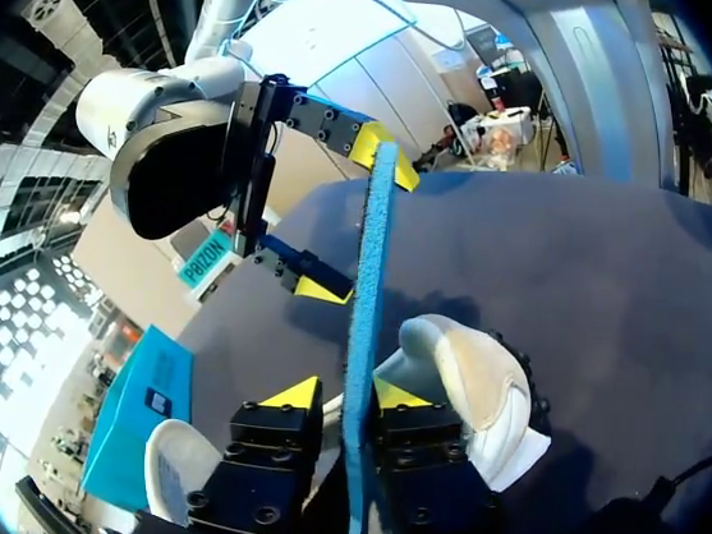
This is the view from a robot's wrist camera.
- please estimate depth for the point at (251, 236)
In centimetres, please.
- Approx. 18.8 cm
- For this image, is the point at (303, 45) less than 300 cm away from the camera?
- Yes
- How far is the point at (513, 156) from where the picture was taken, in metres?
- Approx. 1.667 m
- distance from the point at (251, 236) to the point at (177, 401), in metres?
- Approx. 0.426 m
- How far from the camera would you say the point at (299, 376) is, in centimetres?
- Approx. 29.9 cm
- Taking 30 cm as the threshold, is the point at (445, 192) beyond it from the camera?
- Yes
